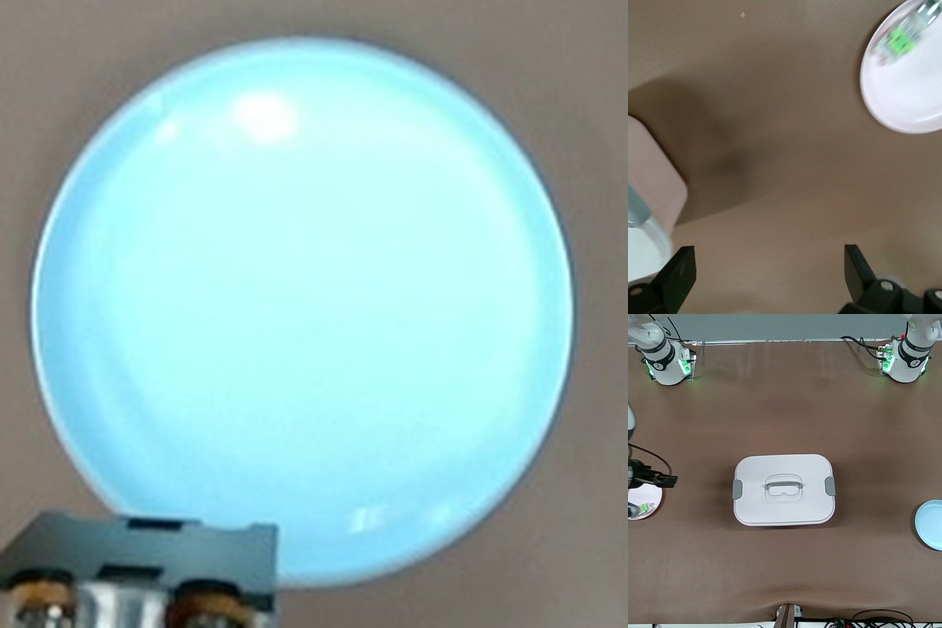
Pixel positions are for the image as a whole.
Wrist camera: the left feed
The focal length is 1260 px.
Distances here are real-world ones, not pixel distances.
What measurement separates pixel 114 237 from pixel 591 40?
18.1cm

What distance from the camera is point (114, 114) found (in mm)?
444

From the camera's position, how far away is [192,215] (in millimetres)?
444

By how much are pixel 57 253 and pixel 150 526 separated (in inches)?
11.65

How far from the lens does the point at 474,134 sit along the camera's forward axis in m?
0.439

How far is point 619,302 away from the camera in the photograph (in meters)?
0.460

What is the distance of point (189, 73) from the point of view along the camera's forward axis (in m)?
0.428

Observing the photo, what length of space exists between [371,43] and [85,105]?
0.103 m

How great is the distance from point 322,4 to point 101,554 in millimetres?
339

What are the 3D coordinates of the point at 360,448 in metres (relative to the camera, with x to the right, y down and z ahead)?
(0.016, 0.049, 0.454)

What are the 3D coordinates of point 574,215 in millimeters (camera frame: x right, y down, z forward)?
(92, -35, 456)

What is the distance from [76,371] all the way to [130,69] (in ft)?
0.355

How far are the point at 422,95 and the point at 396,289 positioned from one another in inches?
2.68

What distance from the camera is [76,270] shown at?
1.441 ft

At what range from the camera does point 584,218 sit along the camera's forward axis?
17.96 inches

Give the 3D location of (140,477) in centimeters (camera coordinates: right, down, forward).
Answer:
(-6.3, 5.9, 44.8)

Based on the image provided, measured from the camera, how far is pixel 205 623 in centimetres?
12.6

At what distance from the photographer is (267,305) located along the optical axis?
0.448 meters
